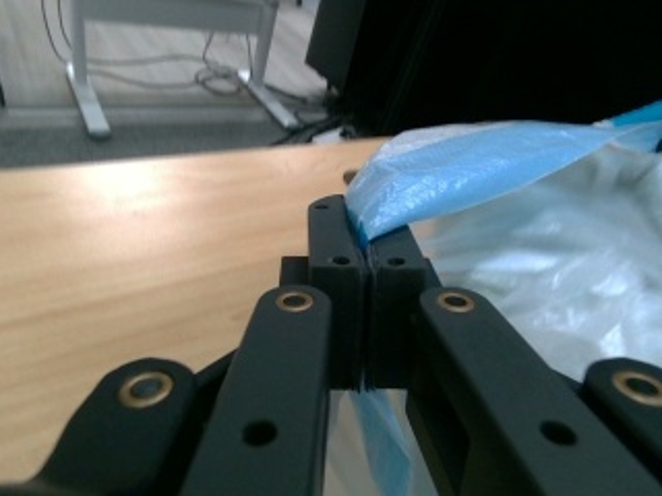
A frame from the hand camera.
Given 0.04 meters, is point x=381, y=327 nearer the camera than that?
No
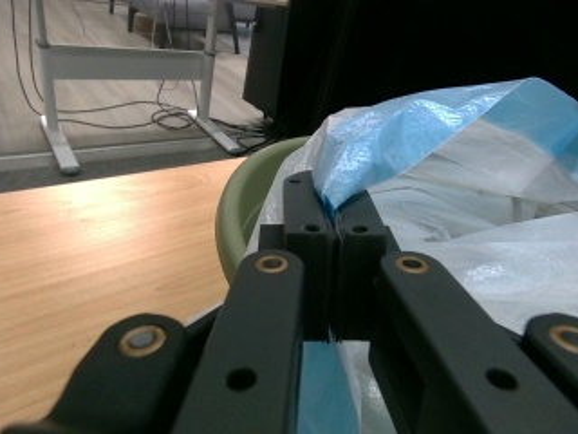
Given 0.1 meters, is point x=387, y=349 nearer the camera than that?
Yes
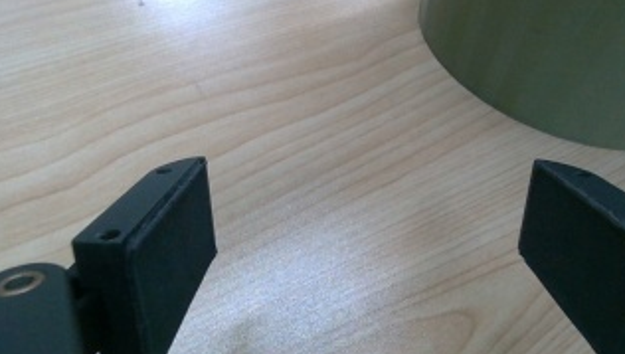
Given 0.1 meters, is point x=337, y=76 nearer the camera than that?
No
